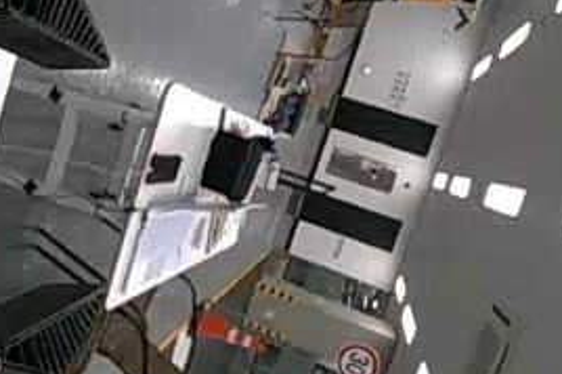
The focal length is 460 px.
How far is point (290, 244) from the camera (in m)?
9.337
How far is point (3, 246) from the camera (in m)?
1.745
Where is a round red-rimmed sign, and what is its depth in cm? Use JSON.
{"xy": [357, 362], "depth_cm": 470.4}
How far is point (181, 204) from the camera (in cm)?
133.9
